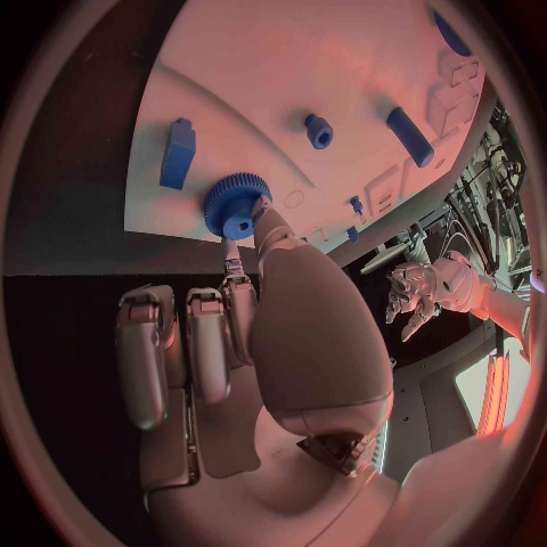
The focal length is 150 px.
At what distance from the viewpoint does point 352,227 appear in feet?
0.897

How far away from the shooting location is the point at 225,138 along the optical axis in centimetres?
7.7

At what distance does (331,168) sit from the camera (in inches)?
4.38

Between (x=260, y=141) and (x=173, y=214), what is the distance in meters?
0.085

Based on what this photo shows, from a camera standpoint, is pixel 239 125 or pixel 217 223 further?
pixel 217 223

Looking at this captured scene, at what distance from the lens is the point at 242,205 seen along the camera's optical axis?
0.111 meters

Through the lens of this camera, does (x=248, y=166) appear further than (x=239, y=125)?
Yes

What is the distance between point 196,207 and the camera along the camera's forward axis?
0.117 meters

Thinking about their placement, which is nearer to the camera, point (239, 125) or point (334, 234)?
point (239, 125)

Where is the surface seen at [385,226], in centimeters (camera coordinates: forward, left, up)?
(35.6, -33.1, 10.8)

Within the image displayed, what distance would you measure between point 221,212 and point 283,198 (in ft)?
0.209

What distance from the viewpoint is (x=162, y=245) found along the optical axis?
0.138m

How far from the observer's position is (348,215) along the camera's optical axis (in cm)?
22.7

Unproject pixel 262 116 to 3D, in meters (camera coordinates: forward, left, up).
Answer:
(0.062, 0.003, 0.064)

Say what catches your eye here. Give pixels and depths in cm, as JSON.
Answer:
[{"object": "blue gear", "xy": [237, 205], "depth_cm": 11.1}]

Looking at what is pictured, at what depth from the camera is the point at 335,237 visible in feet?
0.964

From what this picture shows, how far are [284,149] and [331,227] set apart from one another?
0.611 ft
